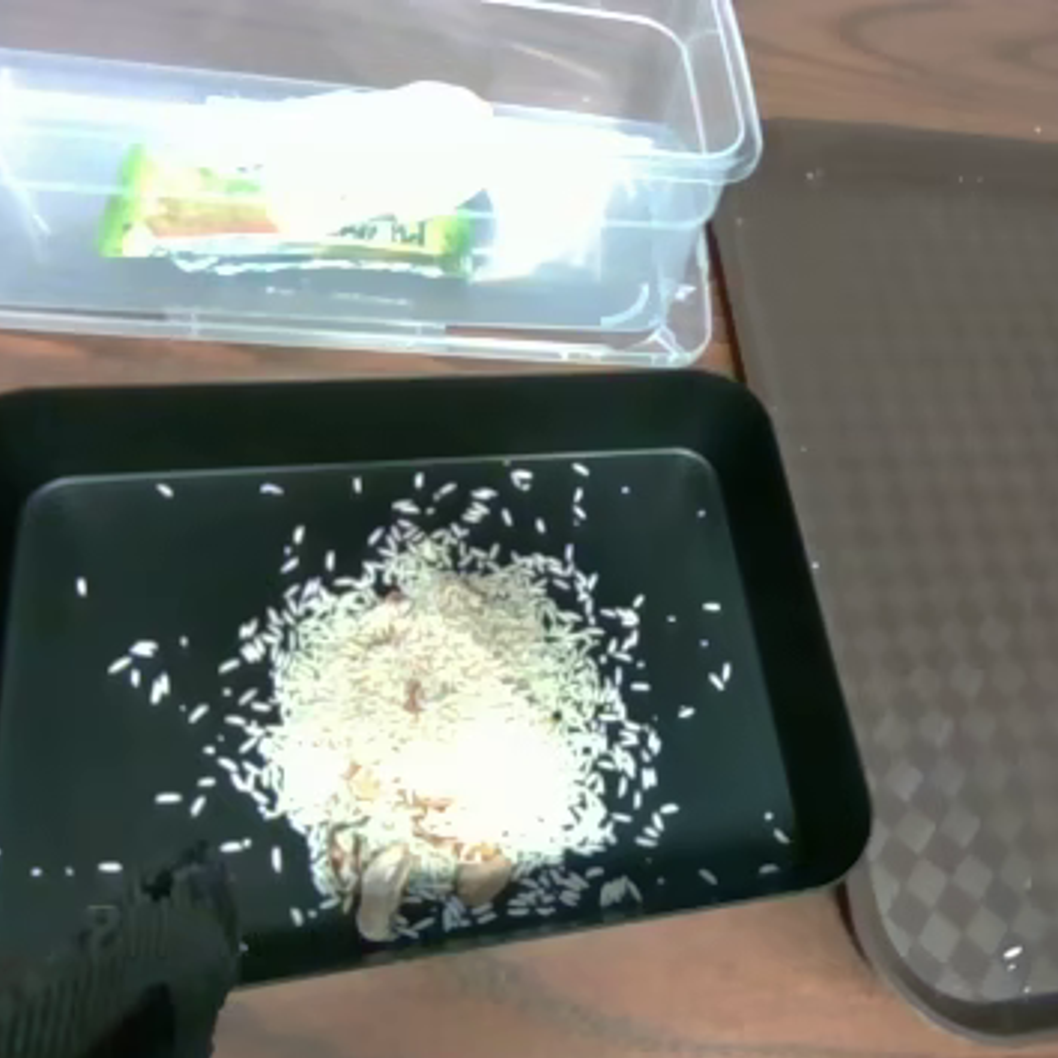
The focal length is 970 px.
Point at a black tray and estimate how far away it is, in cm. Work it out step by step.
Location: (34, 751)
Edge pixels: (333, 384), (365, 963)
Size in the image = √((365 − 333)² + (963 − 384)²) = 580 px
Physical size ≈ 18.6 cm
Depth = focal length × physical size ÷ size in the image = 970 × 18.6 ÷ 580 = 31.1 cm
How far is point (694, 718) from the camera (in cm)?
33.9
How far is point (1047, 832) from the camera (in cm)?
34.7
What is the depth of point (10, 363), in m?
0.351
